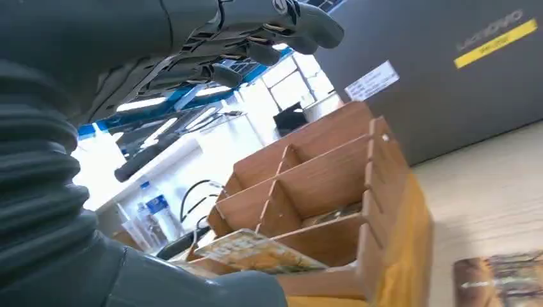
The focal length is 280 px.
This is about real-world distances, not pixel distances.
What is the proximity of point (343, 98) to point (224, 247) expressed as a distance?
0.300 metres

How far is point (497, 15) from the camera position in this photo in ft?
0.985

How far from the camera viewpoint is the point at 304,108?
297.6 centimetres

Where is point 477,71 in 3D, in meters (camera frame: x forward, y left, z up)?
(0.327, -0.243, 0.101)

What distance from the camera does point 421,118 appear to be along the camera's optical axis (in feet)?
1.218

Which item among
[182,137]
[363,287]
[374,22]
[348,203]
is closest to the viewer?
[363,287]

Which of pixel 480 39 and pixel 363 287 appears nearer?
pixel 363 287

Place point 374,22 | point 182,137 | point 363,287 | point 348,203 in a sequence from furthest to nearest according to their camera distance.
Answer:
point 182,137 → point 374,22 → point 348,203 → point 363,287

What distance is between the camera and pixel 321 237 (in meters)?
0.187

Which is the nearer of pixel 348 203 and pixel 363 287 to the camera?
pixel 363 287

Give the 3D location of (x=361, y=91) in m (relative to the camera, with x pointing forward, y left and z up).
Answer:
(0.379, -0.118, 0.088)

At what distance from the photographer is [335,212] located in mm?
258

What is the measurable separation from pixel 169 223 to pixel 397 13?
88.1 cm

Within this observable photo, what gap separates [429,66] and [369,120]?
15.5 centimetres

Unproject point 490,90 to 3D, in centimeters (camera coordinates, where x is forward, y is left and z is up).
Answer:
(33.2, -26.3, 7.9)

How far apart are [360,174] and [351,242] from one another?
0.076 meters

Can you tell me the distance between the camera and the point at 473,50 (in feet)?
1.048

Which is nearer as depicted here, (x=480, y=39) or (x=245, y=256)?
(x=245, y=256)

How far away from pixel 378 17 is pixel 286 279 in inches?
12.52

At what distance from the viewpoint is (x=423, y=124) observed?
373mm

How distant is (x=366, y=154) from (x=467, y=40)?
220 millimetres

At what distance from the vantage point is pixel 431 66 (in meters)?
0.339

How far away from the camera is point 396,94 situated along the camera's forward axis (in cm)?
36.7
